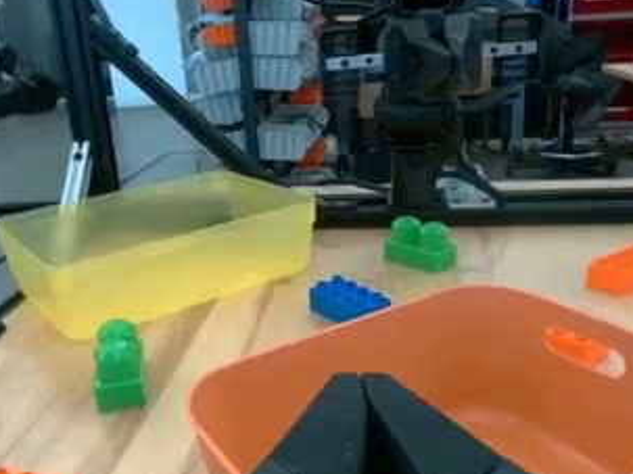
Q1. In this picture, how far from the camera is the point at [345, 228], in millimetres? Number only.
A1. 754

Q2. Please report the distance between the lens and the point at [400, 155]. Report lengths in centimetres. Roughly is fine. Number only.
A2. 73

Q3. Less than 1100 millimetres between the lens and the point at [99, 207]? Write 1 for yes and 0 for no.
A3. 1

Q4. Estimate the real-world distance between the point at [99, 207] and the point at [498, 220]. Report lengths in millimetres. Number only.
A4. 415

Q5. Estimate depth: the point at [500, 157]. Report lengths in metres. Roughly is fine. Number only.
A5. 4.02

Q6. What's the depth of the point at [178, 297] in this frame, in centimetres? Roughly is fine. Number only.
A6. 56

